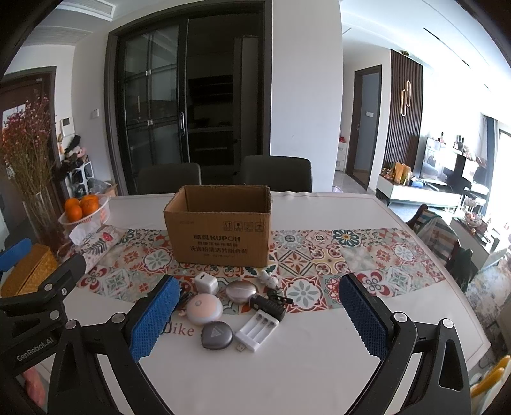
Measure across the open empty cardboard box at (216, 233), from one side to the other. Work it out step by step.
True size ≈ 20.1 cm
Opposite edges: (215, 265), (218, 185)
Size in pixels = sqrt((218 - 215)^2 + (265 - 185)^2) = 80 px
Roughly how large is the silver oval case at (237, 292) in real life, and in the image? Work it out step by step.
True size ≈ 5.4 cm
Opposite edges: (230, 300), (249, 281)
Size in pixels = sqrt((249 - 230)^2 + (300 - 281)^2) = 27 px
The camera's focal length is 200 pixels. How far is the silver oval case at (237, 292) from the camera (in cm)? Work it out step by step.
Depth = focal length * true size / size in pixels = 200 * 5.4 / 27 = 40.0 cm
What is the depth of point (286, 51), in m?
1.124
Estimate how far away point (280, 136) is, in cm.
151.1
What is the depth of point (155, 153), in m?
1.651
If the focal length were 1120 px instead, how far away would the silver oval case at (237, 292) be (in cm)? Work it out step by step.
Depth = focal length * true size / size in pixels = 1120 * 5.4 / 27 = 224.0 cm
